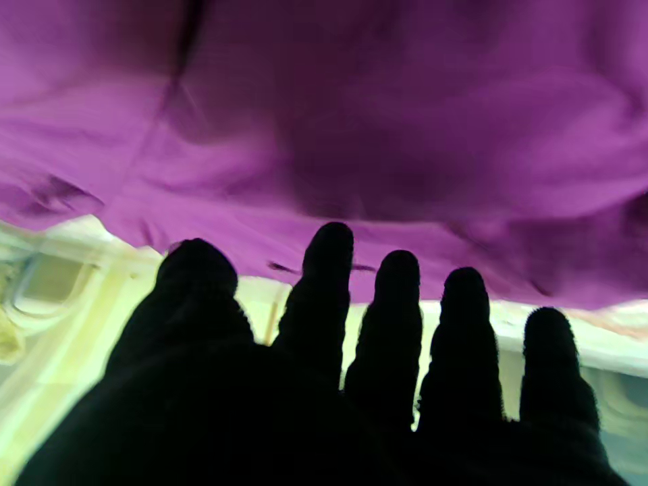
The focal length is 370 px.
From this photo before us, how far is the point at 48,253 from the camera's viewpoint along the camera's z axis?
727mm

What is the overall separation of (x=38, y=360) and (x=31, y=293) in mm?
122

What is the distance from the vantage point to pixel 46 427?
60.5 centimetres

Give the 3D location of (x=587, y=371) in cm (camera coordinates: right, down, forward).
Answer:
(42.3, 20.7, 55.1)

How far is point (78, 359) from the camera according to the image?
664 mm

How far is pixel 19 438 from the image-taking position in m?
0.593

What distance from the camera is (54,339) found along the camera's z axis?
2.224 feet

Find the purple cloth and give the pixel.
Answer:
(399, 136)

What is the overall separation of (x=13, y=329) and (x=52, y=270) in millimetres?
112

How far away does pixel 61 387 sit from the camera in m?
0.638

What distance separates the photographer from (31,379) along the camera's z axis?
2.098 feet

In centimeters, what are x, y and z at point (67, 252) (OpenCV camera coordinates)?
(-46.9, 1.7, 72.9)

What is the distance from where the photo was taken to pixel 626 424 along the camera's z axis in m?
0.507
